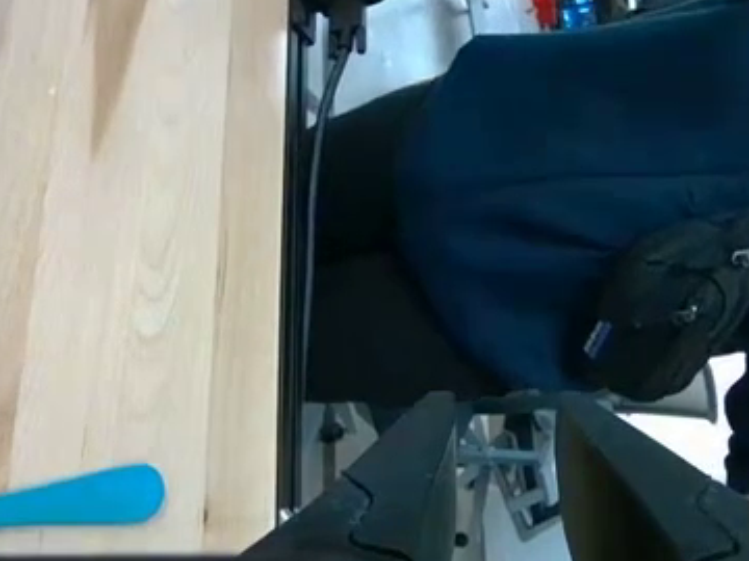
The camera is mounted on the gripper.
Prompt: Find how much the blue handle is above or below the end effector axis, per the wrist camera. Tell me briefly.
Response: Around 8.8 cm down, I think.

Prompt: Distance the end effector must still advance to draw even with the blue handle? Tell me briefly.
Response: Approximately 10.6 cm.

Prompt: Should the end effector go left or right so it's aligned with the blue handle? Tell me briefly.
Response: The answer is left.

